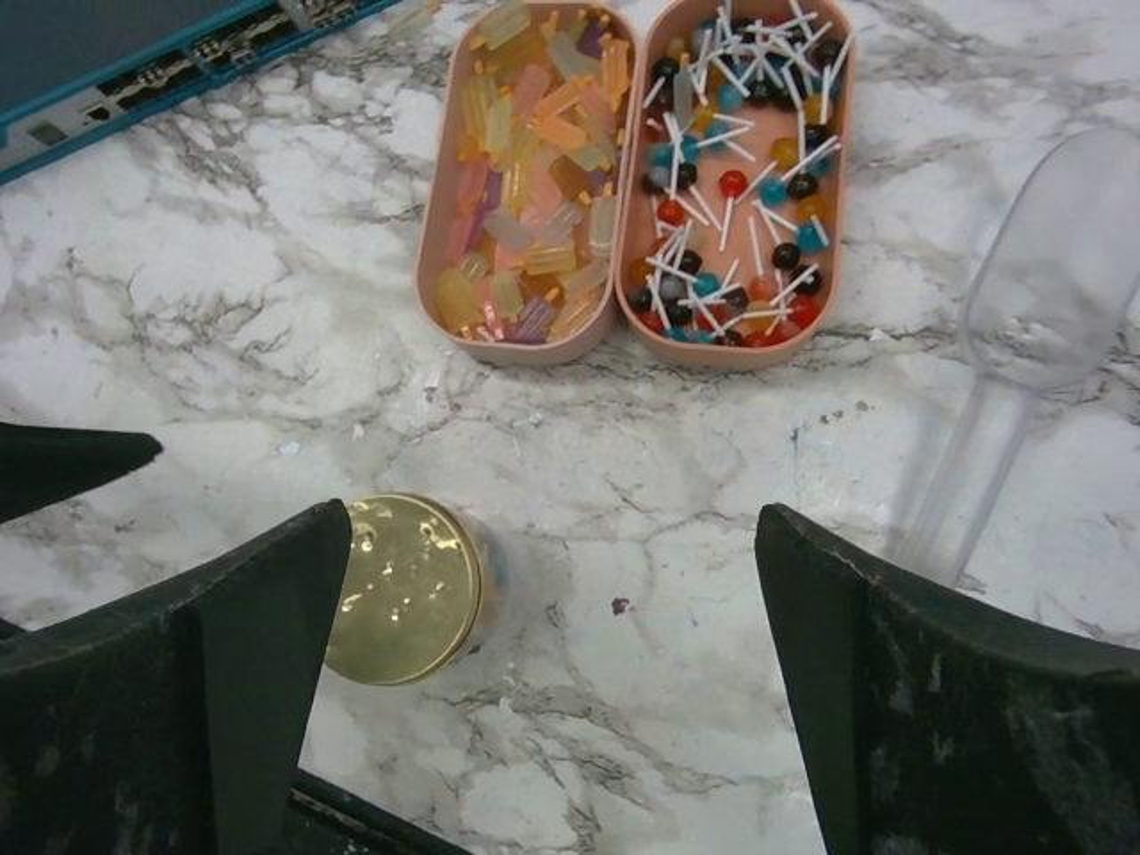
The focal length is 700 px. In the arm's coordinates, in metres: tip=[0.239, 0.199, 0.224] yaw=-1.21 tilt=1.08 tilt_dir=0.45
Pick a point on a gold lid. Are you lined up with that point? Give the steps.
Gold lid: pixel (410, 597)
Spot straight below the gripper: (637, 555)
Offset right in the image: about -0.092 m
Offset up in the image: about -0.020 m
Image right, in the arm's axes = (cos(yaw), sin(yaw)) = (cos(-1.21), sin(-1.21)) = (0.353, -0.936)
Image up, in the arm's axes = (-sin(yaw), cos(yaw)) = (0.936, 0.353)
Move = offset right * image right + offset up * image up = -0.092 * (0.353, -0.936) + (-0.020) * (0.936, 0.353) = (-0.051, 0.079) m
New position = tip + move = (0.239, 0.199) + (-0.051, 0.079) = (0.188, 0.278) m
Distance to move = sqrt((-0.051)^2 + 0.079^2) = 0.094 m
Lined up (within 0.02 m)? 0.094 >= 0.02, so no
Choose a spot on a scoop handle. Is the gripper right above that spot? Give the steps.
Scoop handle: pixel (991, 428)
Spot straight below the gripper: (637, 555)
Offset right in the image: about 0.162 m
Offset up in the image: about 0.051 m
Image right, in the arm's axes = (cos(yaw), sin(yaw)) = (cos(-1.21), sin(-1.21)) = (0.353, -0.936)
Image up, in the arm's axes = (-sin(yaw), cos(yaw)) = (0.936, 0.353)
Move = offset right * image right + offset up * image up = 0.162 * (0.353, -0.936) + 0.051 * (0.936, 0.353) = (0.105, -0.134) m
New position = tip + move = (0.239, 0.199) + (0.105, -0.134) = (0.344, 0.065) m
Distance to move = sqrt(0.105^2 + (-0.134)^2) = 0.170 m
Lined up (within 0.02 m)? 0.170 >= 0.02, so no
